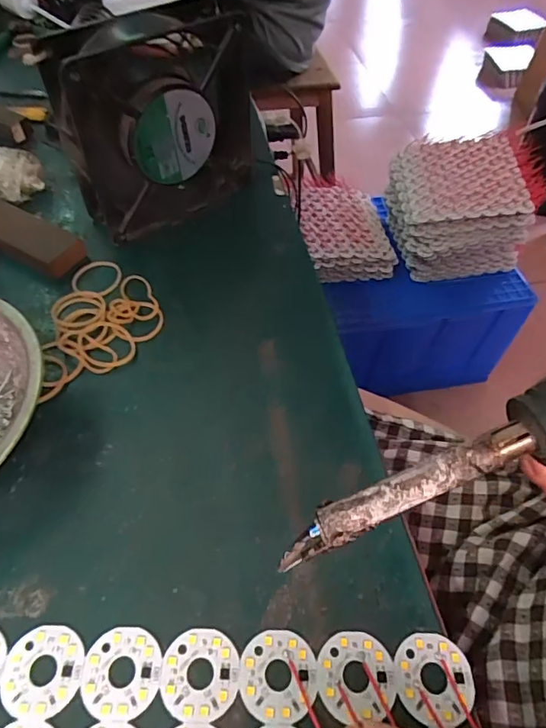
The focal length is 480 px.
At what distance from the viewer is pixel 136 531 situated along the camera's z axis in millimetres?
224

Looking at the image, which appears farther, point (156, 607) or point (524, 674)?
point (524, 674)

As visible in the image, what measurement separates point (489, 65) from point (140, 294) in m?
2.48

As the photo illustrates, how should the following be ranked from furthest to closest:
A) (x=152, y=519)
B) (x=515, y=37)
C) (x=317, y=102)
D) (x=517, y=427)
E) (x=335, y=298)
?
(x=515, y=37) → (x=317, y=102) → (x=335, y=298) → (x=152, y=519) → (x=517, y=427)

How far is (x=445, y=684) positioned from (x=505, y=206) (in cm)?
87.6

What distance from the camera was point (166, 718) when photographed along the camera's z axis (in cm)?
18.4

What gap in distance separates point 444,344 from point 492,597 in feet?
2.47

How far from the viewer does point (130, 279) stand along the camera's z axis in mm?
312

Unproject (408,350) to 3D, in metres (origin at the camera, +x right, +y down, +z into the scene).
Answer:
(0.279, -0.028, 0.996)

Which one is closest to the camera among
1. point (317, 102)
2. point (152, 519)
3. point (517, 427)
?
point (517, 427)

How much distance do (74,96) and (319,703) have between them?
1.012 feet

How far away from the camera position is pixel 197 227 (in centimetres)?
35.2

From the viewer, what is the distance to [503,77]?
6.843 feet

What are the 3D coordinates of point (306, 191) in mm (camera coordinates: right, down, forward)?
(71, -372, 1031)

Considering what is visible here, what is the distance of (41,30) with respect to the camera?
52.4 centimetres

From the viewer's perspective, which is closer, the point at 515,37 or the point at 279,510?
the point at 279,510

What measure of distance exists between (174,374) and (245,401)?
4.6 centimetres

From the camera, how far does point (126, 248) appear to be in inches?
13.11

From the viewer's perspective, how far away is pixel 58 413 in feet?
0.85

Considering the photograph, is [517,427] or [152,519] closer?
[517,427]

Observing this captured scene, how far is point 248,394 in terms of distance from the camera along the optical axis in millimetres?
270

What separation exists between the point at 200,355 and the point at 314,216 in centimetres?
78.4

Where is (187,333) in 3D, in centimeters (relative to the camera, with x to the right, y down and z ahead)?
(-5.3, -1.9, 29.5)
